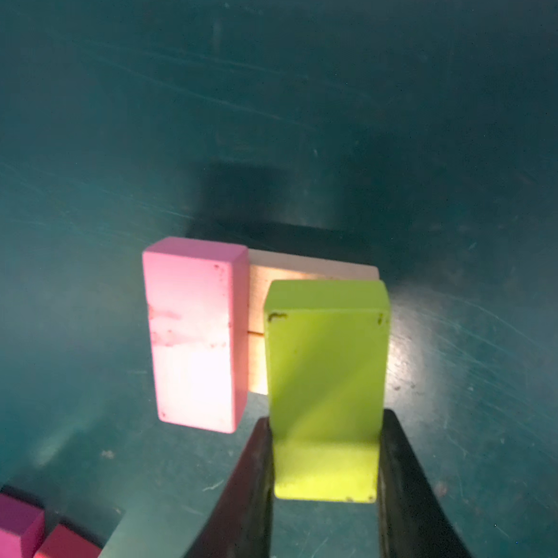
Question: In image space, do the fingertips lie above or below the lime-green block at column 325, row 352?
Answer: Below.

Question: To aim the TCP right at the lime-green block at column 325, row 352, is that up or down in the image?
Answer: Up.

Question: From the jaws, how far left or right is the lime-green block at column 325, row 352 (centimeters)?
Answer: Right by 0.4 centimeters.

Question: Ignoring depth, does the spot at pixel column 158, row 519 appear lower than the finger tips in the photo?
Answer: Yes.

